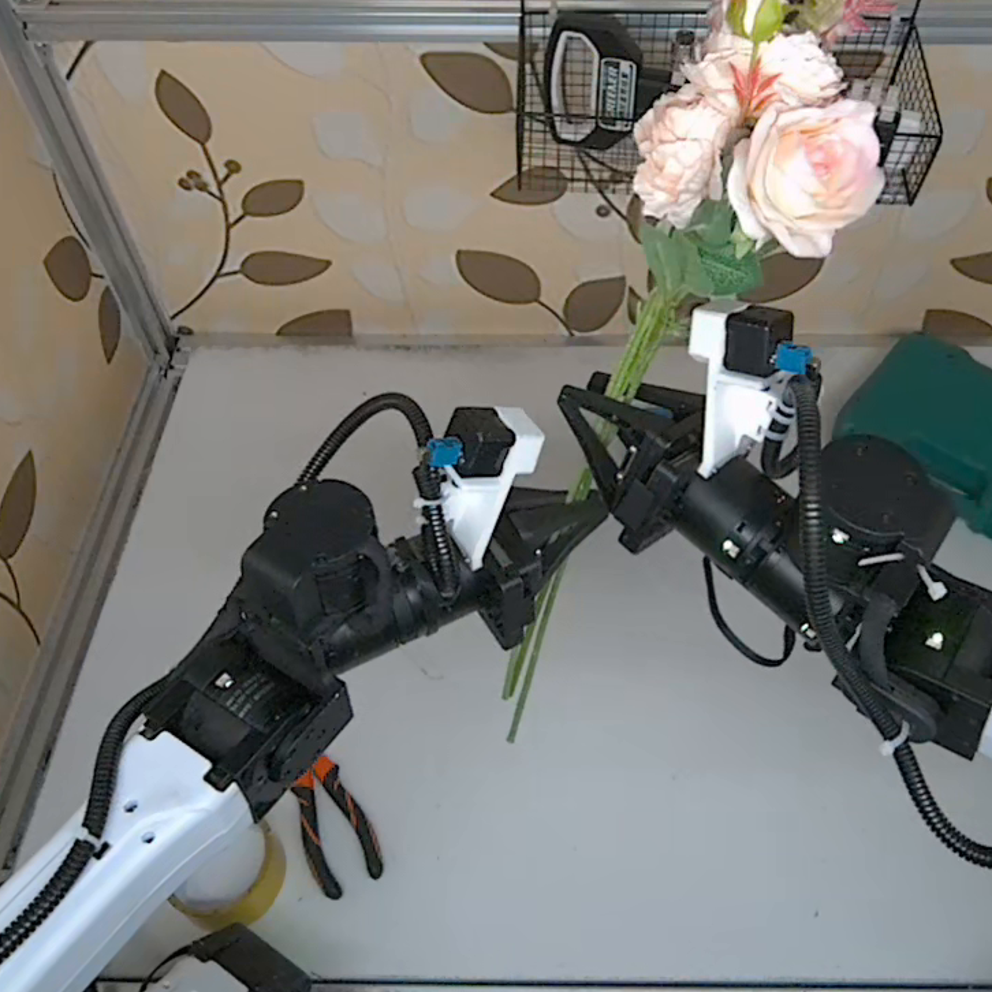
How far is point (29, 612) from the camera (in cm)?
100.2
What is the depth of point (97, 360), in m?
1.155
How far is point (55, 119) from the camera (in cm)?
100.9
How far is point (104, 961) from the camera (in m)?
0.457
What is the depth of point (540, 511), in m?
0.621
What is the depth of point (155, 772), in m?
0.490
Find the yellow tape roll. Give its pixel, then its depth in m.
(257, 901), 0.805 m
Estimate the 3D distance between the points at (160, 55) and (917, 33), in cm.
72.1
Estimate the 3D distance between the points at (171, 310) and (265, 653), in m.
0.803
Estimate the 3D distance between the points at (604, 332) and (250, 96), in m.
0.488
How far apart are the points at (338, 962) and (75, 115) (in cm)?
85.0
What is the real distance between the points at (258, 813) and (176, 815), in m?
0.051
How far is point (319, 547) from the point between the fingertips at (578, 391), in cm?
19.3
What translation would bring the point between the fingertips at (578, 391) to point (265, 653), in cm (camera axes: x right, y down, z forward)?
-17.5, 15.0, -5.6
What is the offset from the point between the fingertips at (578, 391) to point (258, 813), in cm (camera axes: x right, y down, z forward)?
-16.5, 22.3, -10.0
